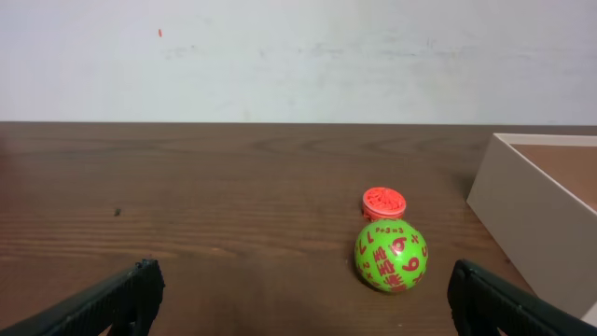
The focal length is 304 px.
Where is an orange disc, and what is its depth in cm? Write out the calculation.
Location: (382, 200)
Endpoints: (362, 204), (406, 204)
Size in pixels = 406 - 362 = 44 px
Real size ≈ 5.3 cm
Distance from the camera = focal length · real size / size in pixels = 304 · 5.3 / 44 = 36.6 cm
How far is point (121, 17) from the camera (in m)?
0.506
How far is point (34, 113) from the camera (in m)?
0.588
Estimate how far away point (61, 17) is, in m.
0.503
